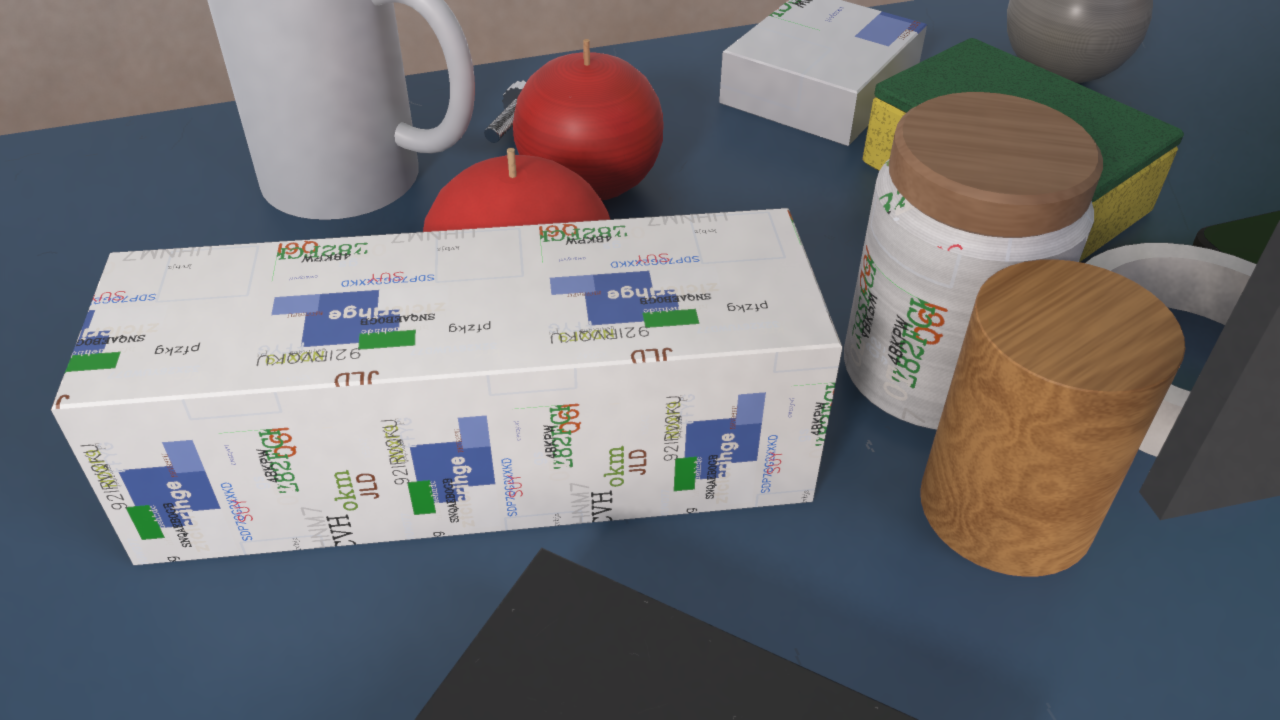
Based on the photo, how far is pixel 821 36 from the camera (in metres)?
0.517

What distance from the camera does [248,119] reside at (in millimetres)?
431

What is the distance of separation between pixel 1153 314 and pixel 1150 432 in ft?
0.263

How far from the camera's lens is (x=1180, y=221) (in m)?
0.459

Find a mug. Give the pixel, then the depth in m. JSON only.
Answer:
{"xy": [335, 99], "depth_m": 0.417}

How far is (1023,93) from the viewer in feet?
1.499

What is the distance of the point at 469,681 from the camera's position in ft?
0.868

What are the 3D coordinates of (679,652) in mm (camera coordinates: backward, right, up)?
(-271, 10, -74)

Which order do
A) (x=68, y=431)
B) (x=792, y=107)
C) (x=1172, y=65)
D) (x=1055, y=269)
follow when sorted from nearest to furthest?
1. (x=68, y=431)
2. (x=1055, y=269)
3. (x=792, y=107)
4. (x=1172, y=65)

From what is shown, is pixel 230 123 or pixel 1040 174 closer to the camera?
pixel 1040 174

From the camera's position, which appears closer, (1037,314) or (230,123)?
(1037,314)

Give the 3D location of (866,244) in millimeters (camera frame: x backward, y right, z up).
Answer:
(-349, 74, 38)

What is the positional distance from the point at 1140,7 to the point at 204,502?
0.456 meters

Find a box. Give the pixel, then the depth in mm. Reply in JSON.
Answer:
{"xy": [449, 382], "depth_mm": 288}

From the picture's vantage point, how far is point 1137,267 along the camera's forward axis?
40.3 centimetres

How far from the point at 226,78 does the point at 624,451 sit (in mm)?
610

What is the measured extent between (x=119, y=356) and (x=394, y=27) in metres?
0.197

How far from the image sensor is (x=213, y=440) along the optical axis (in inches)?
11.48

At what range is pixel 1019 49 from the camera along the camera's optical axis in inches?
20.79
